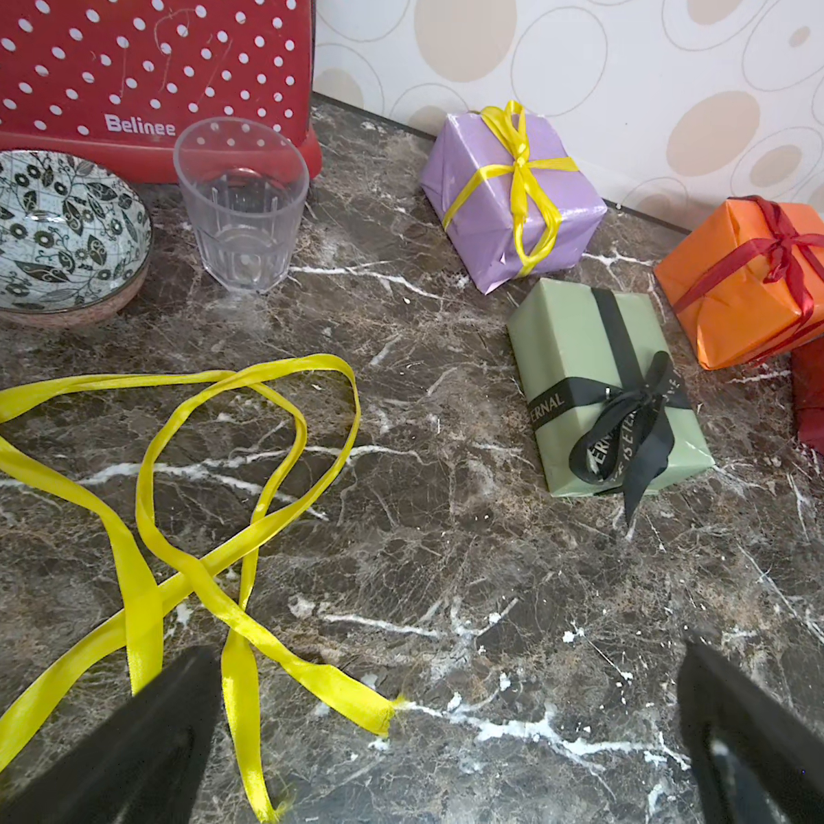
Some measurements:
Q1. How far away does the leaf-patterned bowl at (27, 228) sit from the point where this was shot?
1: 18.7 in 2: 12.3 in
A1. 2: 12.3 in

Q2. Should the hand be moved left or right to match up with the loose yellow ribbon at (146, 495)?
1: right 2: left
A2. 2: left

Q3. gripper to the leaf-patterned bowl at (27, 228): go left or go right?
1: right 2: left
A3. 2: left

Q4. Approach-axis distance from fingertips to the loose yellow ribbon at (146, 495), please.
1: 6.9 in 2: 9.7 in
A4. 1: 6.9 in

